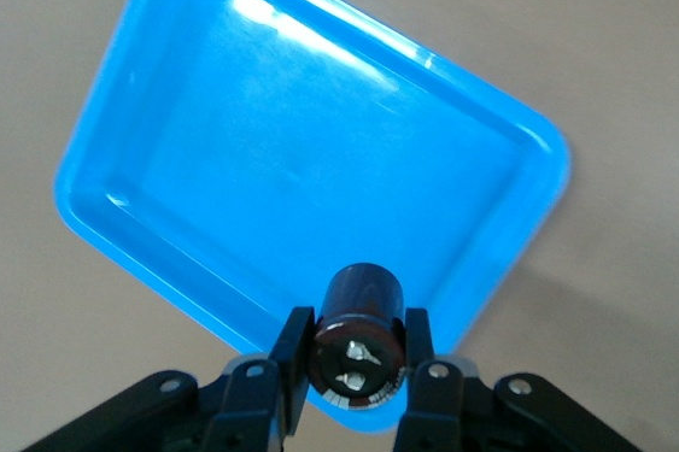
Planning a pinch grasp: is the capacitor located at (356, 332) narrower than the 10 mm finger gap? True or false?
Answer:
false
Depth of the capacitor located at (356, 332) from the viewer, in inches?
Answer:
5.3 in
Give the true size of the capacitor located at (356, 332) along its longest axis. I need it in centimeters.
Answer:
4.8 cm
